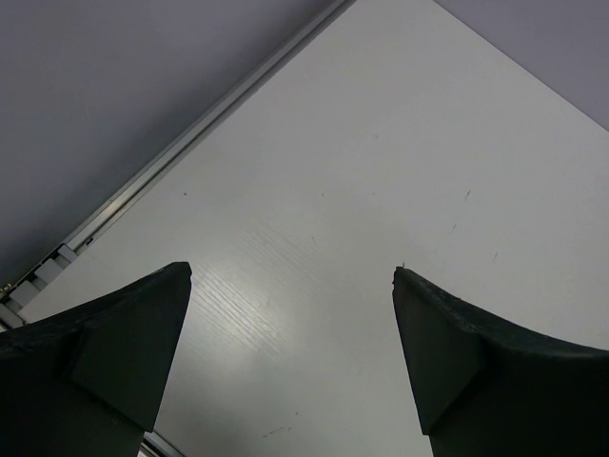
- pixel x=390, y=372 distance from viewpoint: 395 millimetres.
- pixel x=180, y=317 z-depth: 140 millimetres.
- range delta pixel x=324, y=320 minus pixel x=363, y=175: -64 millimetres.
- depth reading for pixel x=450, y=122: 516 millimetres.
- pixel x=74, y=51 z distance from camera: 285 millimetres.
